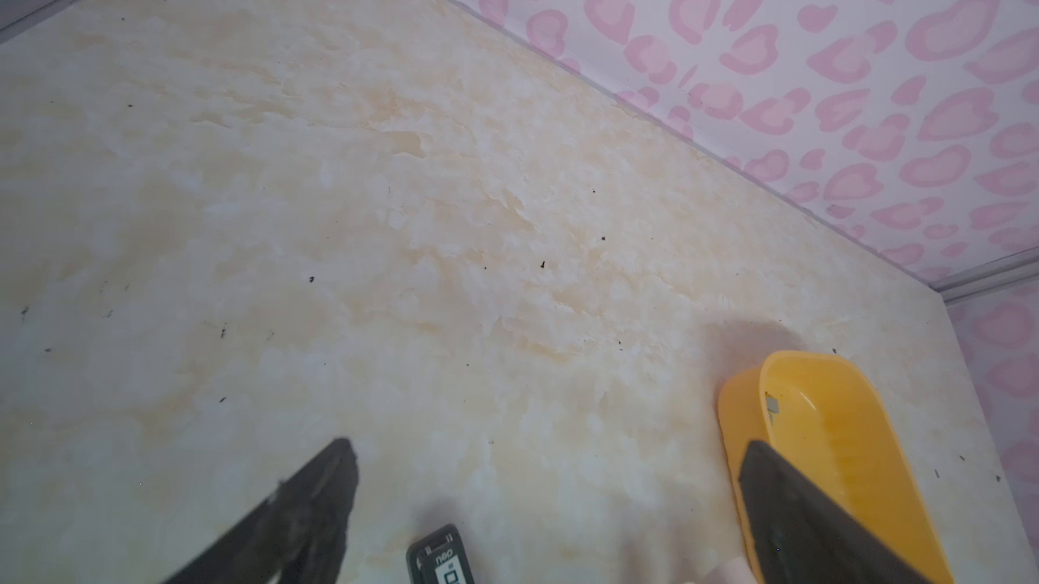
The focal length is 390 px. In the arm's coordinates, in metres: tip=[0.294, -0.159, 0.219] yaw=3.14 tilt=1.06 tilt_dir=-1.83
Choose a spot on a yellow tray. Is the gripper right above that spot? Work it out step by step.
Yellow tray: at (847, 422)
Spot straight below the gripper: (409, 482)
Gap right in the picture ≈ 0.414 m
Gap up in the picture ≈ 0.047 m
Picture right, in the arm's axes = (cos(yaw), sin(yaw)) = (cos(3.14), sin(3.14)) = (-1.000, 0.002)
Picture up, in the arm's axes = (-sin(yaw), cos(yaw)) = (-0.002, -1.000)
Move = gap right × picture right + gap up × picture up = 0.414 × (-1.000, 0.002) + 0.047 × (-0.002, -1.000) = (-0.414, -0.046) m
Target = tip + move = (0.294, -0.159) + (-0.414, -0.046) = (-0.120, -0.205) m
Length of the move = √((-0.414)² + (-0.046)²) = 0.417 m
Lined up (within 0.02 m)? 0.417 ≥ 0.02, so no
